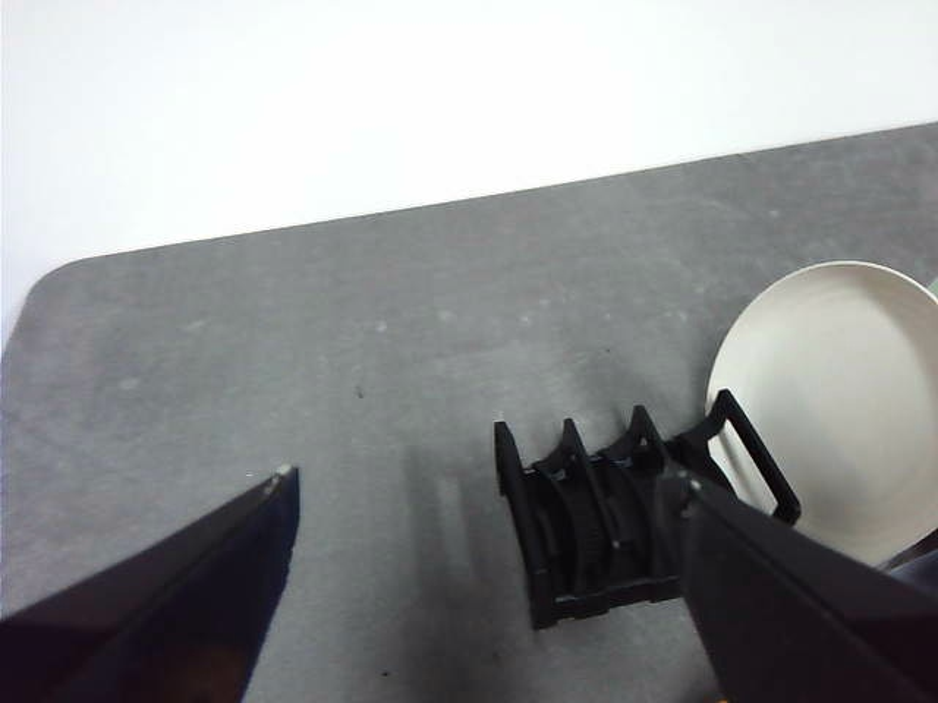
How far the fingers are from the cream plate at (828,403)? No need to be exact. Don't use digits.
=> forty-one centimetres
